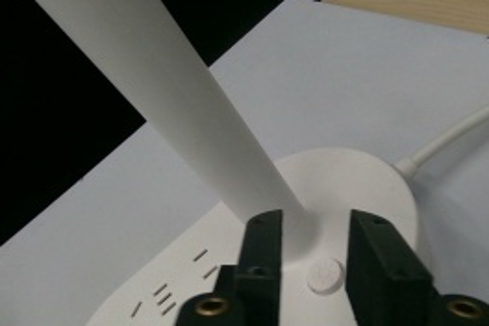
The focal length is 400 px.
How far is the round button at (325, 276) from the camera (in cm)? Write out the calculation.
Actual size ≈ 1.4 cm
Edges: (325, 258), (325, 293)
Size in pixels = 293 − 258 = 35 px
Distance = focal length × actual size / size in pixels = 400 × 1.4 / 35 = 16.0 cm
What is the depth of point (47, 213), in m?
0.348
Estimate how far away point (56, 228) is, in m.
0.326
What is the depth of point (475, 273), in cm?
15.9
